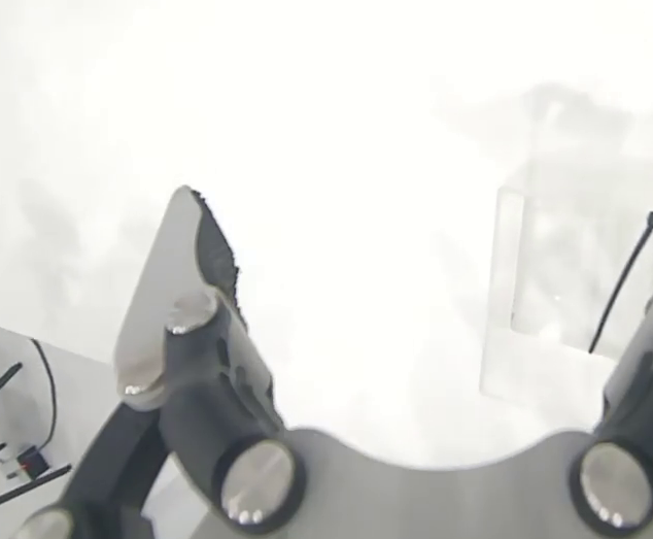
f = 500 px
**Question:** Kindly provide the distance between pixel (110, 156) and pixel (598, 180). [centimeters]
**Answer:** Around 30.5 centimeters.

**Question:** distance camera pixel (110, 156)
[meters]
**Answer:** Approximately 0.342 meters.

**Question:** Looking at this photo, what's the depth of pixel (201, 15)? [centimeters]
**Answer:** Roughly 24.7 centimeters from the viewpoint.

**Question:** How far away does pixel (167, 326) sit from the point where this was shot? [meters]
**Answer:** Pixel (167, 326) sits about 0.094 meters away.

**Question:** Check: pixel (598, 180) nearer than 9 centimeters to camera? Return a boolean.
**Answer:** False

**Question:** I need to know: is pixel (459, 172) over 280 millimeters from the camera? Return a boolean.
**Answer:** False

